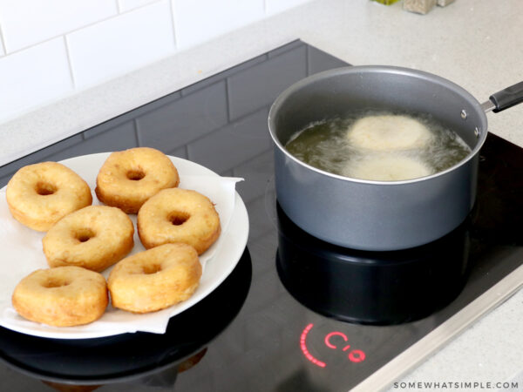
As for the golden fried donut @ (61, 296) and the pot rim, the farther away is the pot rim.
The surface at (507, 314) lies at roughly 99 centimetres from the camera.
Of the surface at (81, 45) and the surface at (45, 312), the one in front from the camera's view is the surface at (45, 312).
